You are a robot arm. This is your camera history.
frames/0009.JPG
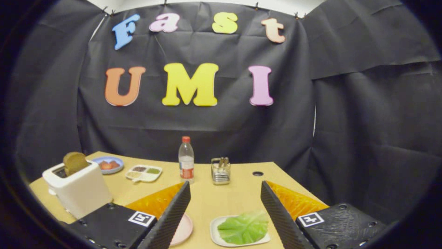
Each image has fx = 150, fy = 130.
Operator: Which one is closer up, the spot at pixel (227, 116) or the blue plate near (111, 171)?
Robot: The blue plate near (111, 171).
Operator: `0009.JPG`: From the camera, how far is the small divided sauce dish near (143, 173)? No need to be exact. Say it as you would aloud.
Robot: Sixty centimetres.
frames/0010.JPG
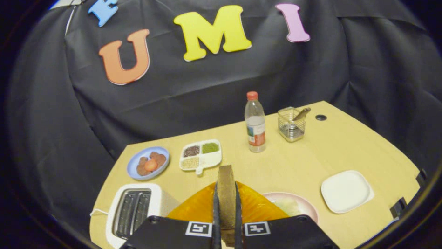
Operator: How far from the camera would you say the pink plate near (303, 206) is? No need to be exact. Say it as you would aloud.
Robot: Twenty-six centimetres.
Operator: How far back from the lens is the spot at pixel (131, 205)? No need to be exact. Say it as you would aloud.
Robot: Twenty centimetres.
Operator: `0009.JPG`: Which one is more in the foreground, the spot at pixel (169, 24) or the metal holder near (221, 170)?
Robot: The metal holder near (221, 170).
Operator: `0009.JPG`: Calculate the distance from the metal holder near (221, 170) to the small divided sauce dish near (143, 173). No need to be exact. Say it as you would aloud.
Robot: Thirty-seven centimetres.
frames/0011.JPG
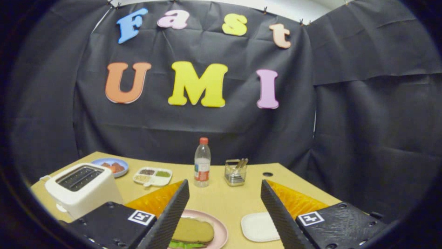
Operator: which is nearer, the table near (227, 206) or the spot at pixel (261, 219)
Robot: The spot at pixel (261, 219).
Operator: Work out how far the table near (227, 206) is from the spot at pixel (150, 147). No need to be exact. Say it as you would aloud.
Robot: Sixty-four centimetres.
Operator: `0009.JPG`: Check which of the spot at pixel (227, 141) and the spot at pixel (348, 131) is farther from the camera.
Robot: The spot at pixel (227, 141).
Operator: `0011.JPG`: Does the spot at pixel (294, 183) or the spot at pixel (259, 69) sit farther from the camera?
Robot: The spot at pixel (259, 69).
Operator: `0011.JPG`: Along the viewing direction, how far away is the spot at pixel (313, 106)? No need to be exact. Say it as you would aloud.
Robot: Ninety-seven centimetres.
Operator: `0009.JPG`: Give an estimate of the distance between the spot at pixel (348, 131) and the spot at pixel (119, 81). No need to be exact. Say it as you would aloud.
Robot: One hundred fifty-one centimetres.
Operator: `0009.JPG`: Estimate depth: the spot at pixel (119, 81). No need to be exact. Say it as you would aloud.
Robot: Eighty-two centimetres.
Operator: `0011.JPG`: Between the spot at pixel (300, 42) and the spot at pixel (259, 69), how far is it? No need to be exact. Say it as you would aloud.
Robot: Fifty-three centimetres.
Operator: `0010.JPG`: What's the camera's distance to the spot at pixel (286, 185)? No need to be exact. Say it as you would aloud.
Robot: Thirty-six centimetres.
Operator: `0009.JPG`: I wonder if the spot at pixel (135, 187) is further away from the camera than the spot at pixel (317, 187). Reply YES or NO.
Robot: NO.
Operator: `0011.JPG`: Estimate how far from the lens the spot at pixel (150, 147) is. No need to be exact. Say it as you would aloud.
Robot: Eighty-five centimetres.
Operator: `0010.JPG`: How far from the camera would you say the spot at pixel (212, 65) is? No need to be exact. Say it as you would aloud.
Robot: Seventy centimetres.
